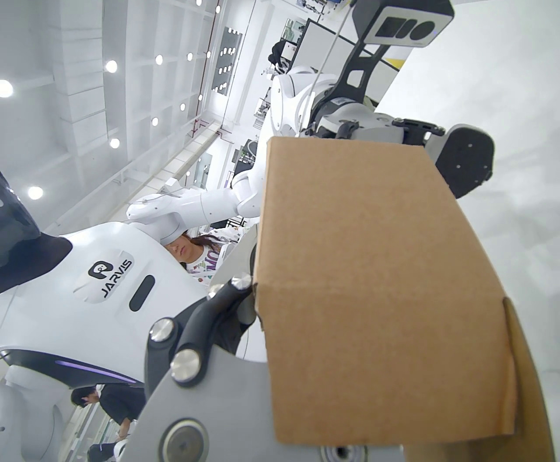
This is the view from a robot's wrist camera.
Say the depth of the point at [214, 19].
5304 mm
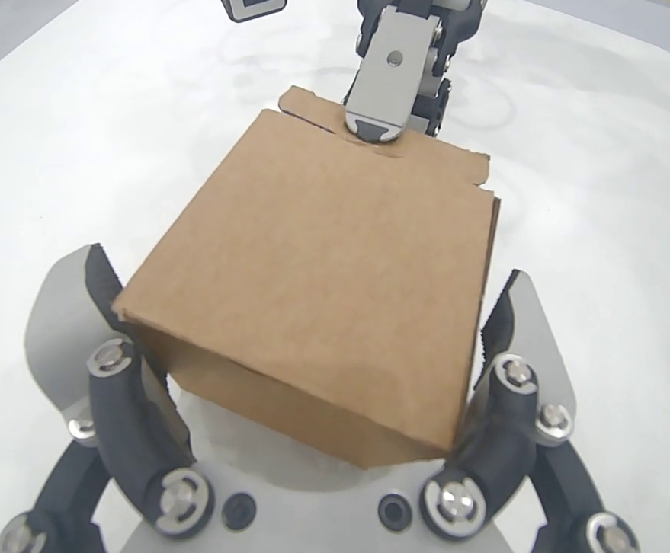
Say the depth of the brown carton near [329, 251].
98 mm
